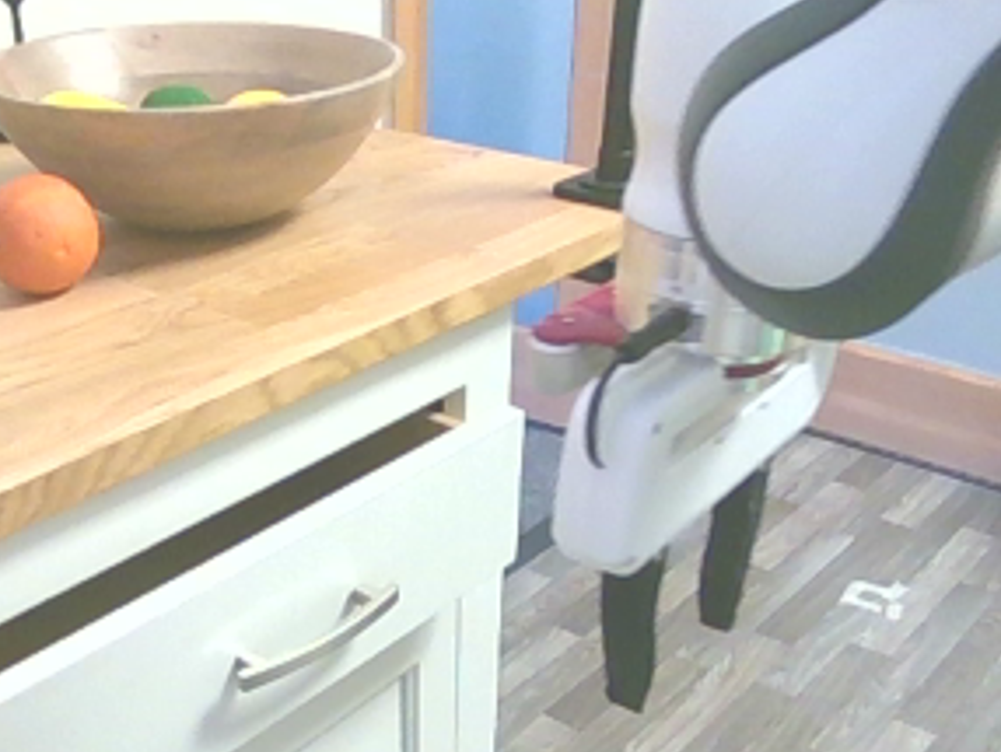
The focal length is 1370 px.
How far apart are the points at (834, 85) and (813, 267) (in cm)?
5.2
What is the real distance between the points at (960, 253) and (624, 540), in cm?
17.9
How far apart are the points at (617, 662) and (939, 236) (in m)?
0.28
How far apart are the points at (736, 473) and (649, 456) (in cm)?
9.7
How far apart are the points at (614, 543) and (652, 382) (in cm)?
6.5
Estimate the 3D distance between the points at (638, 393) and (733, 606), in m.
0.20
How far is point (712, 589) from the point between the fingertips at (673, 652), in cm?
4.1
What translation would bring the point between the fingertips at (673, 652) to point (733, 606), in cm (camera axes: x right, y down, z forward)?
3.3, -2.1, 1.4
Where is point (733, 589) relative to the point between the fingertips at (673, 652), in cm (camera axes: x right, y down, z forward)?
3.1, -3.0, 0.8
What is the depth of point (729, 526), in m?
0.67
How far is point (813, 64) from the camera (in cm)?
39.8
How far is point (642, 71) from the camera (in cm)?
53.2
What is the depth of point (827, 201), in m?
0.40
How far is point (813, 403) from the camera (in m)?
0.67
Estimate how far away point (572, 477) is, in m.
0.55
